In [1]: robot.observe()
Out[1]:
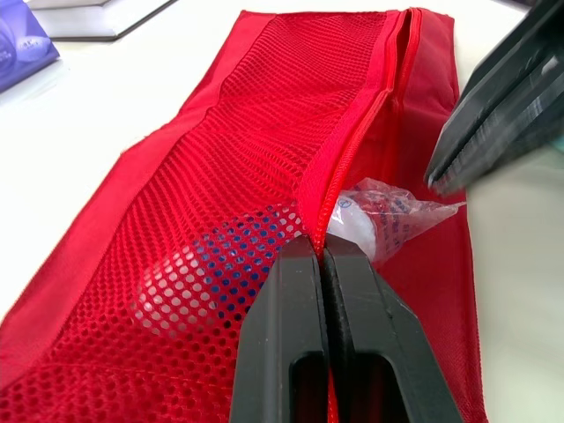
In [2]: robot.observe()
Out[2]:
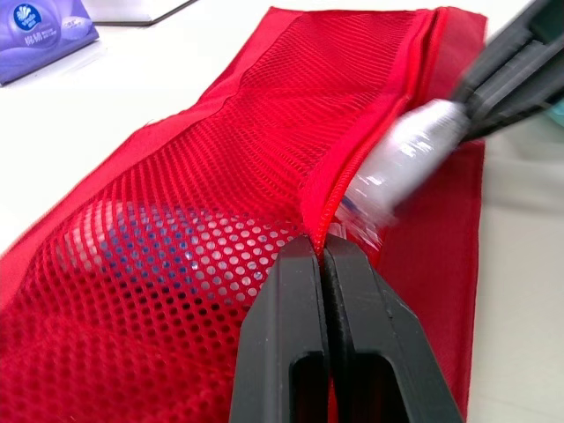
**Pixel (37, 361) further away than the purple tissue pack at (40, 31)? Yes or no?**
No

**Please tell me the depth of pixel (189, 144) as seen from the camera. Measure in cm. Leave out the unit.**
17.6

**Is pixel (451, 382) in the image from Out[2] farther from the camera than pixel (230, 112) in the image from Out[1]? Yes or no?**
No

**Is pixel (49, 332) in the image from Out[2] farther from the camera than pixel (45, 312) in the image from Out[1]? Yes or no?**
No

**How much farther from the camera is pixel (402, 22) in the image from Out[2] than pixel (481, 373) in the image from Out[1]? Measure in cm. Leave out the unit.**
11.8

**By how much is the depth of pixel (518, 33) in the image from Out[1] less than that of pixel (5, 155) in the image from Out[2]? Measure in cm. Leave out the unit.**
14.2

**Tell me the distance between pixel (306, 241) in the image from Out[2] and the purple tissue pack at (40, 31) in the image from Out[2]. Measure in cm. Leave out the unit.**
44.8

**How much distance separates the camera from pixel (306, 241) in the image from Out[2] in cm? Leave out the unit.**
8.7

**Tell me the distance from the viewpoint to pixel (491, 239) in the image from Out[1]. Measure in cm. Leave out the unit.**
13.5

